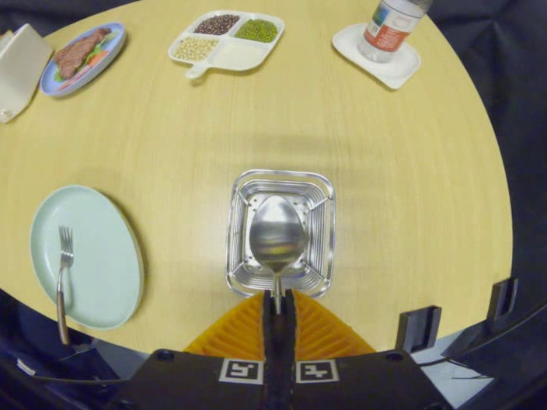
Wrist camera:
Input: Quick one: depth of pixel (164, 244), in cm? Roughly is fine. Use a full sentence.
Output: From where the picture was taken, pixel (164, 244) is about 27 centimeters away.
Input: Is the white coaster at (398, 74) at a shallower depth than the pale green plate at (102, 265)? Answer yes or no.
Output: no
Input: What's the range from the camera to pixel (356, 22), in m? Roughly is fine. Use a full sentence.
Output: The distance between the lens and pixel (356, 22) is 0.32 meters.
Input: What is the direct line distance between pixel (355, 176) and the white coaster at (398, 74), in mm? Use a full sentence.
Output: The white coaster at (398, 74) lies at a distance from pixel (355, 176) of about 211 millimeters.
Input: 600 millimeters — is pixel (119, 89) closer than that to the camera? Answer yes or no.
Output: yes
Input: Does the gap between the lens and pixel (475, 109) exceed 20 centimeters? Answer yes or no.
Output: yes
